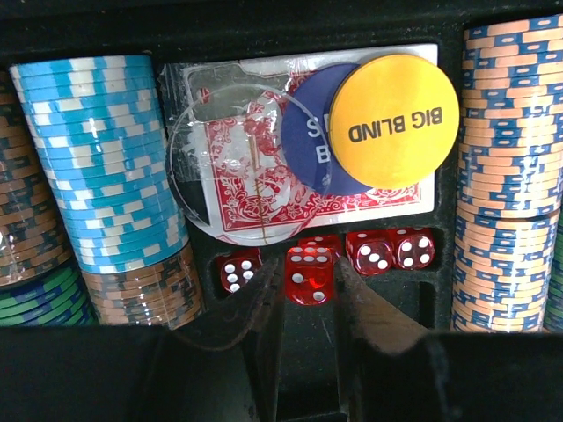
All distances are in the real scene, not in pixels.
> I'd like to know the distance between the spot at (164, 54) and the spot at (8, 29).
0.041 m
> Distance between the spot at (142, 300) and the spot at (342, 208) please
0.081 m
> distance from camera to the spot at (459, 29)?
0.129 m
> The spot at (369, 213) or the spot at (8, 29): which one is farther away from the camera?
the spot at (369, 213)
> Camera-to-spot at (164, 54) range?
0.129 m
> Which is nearest the camera out of the spot at (142, 300) and the spot at (29, 83)?
the spot at (29, 83)
